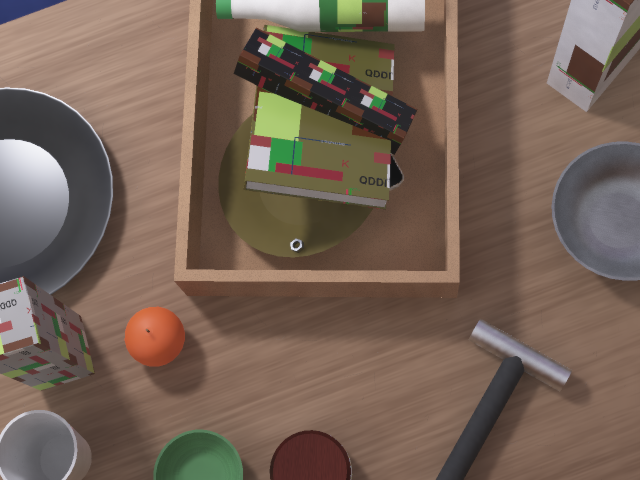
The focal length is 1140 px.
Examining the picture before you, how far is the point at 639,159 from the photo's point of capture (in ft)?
4.11

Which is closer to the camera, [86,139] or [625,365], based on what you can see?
[625,365]

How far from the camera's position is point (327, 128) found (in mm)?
1219

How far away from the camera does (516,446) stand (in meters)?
1.21

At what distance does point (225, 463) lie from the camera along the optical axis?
1.22 m

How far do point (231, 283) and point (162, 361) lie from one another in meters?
0.11

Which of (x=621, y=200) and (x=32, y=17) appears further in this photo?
(x=32, y=17)

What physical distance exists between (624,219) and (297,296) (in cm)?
37.1

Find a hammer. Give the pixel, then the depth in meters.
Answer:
[499, 392], 1.201 meters

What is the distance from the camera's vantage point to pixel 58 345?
3.747 feet

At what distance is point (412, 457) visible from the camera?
3.987ft

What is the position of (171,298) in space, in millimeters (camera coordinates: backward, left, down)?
(-1280, 166, 66)

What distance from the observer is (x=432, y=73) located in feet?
4.34

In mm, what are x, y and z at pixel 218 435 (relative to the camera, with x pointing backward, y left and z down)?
(-1209, 107, 207)

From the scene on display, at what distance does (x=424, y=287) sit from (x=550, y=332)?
0.15 metres

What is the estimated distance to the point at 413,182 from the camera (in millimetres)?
1291

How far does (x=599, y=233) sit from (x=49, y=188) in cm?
62.6

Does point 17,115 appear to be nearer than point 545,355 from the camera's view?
No
